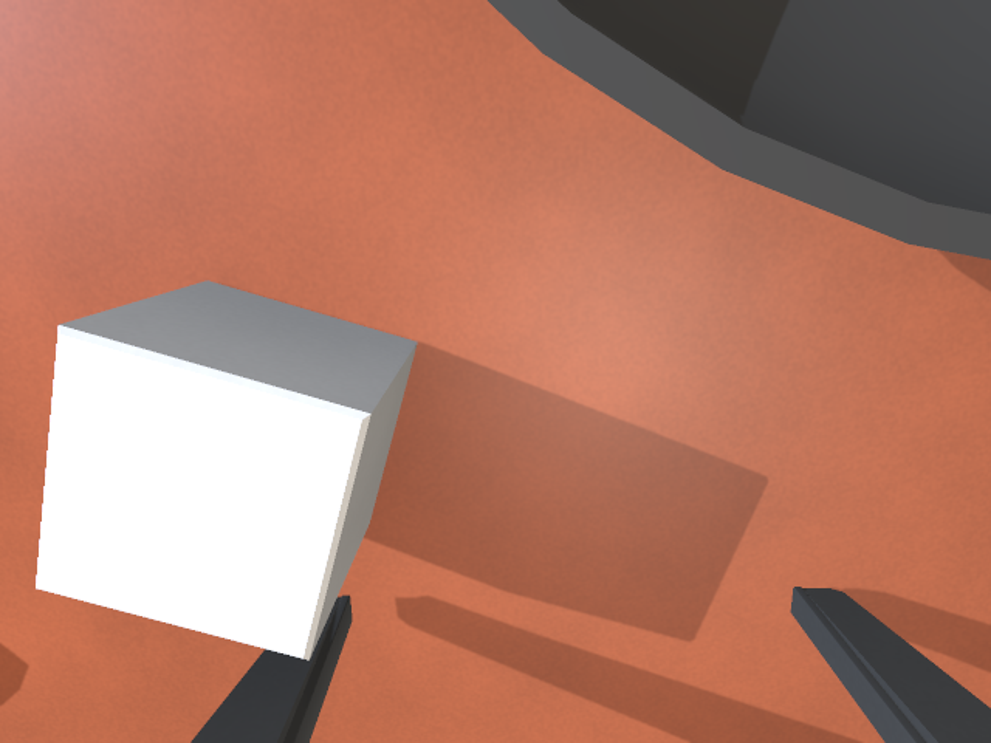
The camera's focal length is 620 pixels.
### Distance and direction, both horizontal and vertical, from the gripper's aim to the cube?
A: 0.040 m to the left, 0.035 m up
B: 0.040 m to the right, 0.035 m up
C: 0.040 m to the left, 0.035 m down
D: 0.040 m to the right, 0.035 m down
A

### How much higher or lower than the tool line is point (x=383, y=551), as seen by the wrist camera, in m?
0.005 m up.

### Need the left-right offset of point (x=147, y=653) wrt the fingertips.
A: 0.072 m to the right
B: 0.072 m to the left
B

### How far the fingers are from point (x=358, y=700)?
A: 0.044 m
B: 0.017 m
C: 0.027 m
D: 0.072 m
A

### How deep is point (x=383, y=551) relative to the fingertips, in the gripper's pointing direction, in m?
0.006 m.

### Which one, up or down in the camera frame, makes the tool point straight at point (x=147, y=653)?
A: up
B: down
B

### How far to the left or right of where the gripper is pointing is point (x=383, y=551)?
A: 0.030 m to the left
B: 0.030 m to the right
A

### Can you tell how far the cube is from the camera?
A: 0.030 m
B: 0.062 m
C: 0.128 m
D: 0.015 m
B

